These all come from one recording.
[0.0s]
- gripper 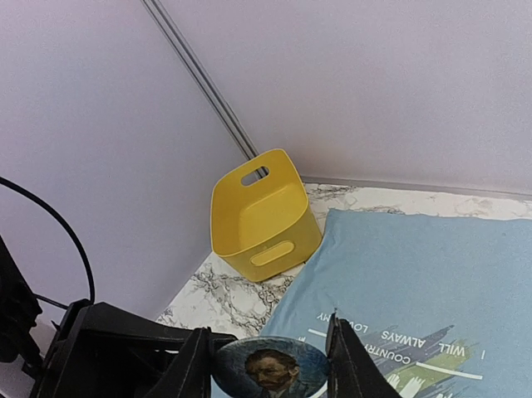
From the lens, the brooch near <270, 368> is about 0.082m away.
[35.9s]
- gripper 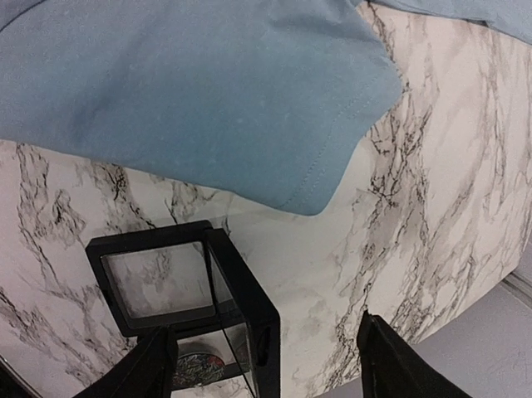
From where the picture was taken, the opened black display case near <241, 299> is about 0.093m away.
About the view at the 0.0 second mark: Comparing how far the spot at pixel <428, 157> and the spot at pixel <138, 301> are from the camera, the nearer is the spot at pixel <428, 157>.
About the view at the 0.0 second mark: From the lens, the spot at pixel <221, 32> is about 0.590m away.
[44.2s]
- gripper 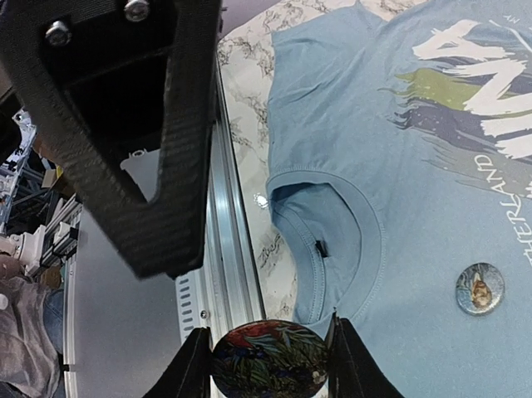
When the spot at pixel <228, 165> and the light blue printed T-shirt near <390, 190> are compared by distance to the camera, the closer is the light blue printed T-shirt near <390, 190>.
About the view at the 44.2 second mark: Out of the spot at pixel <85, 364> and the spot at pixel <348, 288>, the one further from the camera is the spot at pixel <85, 364>.
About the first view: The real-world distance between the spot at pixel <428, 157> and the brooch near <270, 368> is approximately 0.543m.
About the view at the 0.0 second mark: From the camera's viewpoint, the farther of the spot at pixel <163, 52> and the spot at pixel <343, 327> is the spot at pixel <163, 52>.
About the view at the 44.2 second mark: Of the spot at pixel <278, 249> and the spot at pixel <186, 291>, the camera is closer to the spot at pixel <278, 249>.
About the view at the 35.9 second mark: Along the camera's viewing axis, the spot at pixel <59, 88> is 0.101m out.
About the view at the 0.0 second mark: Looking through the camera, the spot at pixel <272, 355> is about 0.082m away.
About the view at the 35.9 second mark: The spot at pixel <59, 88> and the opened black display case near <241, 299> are 0.120m apart.
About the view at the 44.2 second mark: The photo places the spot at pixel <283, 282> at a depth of 0.283m.
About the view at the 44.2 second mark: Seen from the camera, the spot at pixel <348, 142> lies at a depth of 0.296m.
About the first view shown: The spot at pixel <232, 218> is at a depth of 0.728m.
